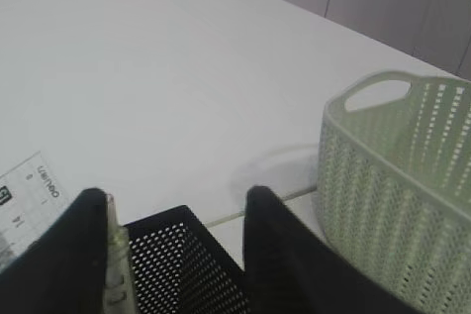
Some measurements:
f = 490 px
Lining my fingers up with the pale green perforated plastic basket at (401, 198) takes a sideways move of 11.7 cm right.
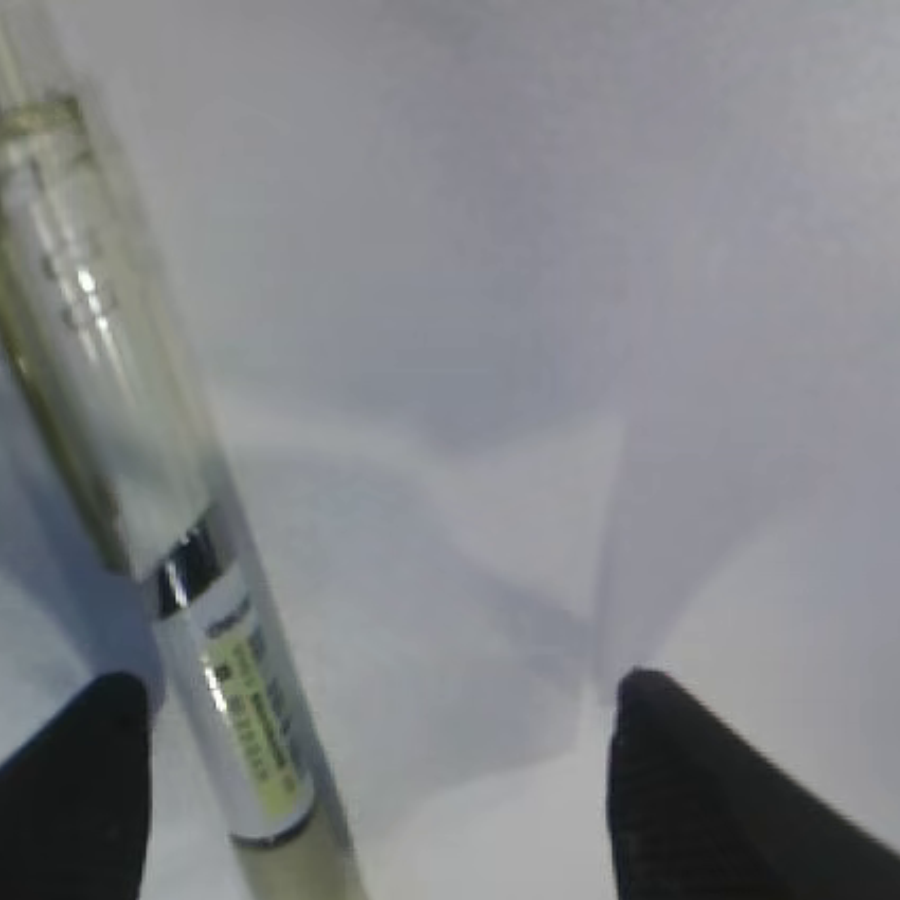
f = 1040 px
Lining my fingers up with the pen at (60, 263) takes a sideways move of 3.0 cm left.
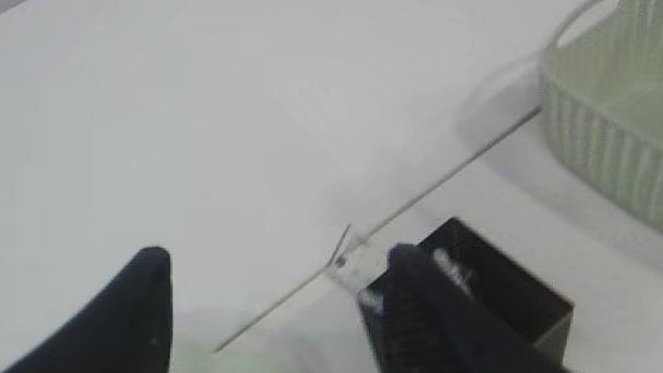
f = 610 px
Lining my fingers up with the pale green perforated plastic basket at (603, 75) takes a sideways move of 25.4 cm right.
